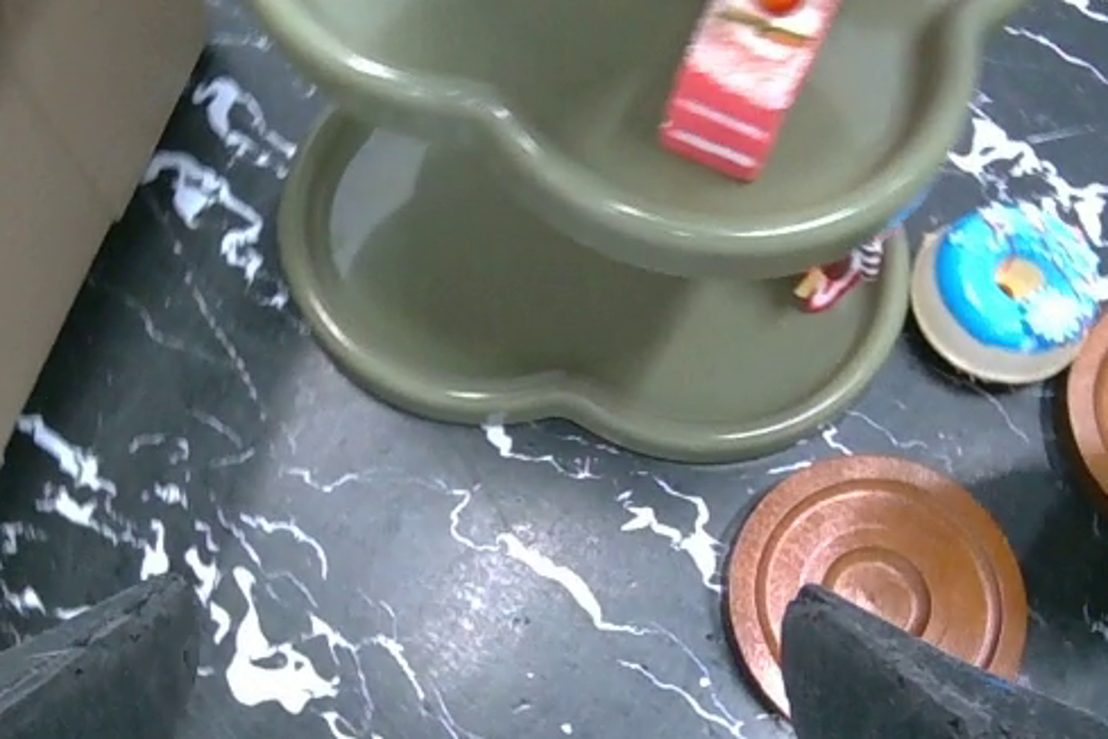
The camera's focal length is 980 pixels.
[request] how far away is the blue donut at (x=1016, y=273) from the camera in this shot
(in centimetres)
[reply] The depth is 37.7 centimetres.
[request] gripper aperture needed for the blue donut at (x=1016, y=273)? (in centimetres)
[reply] roughly 5.9 centimetres
